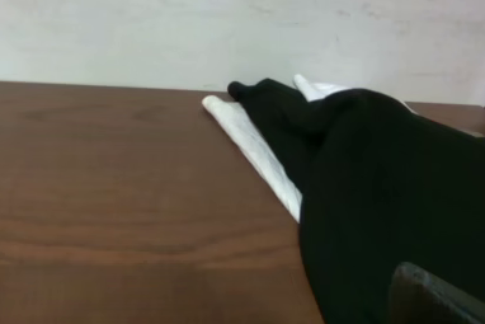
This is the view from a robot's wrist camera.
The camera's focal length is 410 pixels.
In this image, the black garment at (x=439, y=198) sits on the gripper's right.
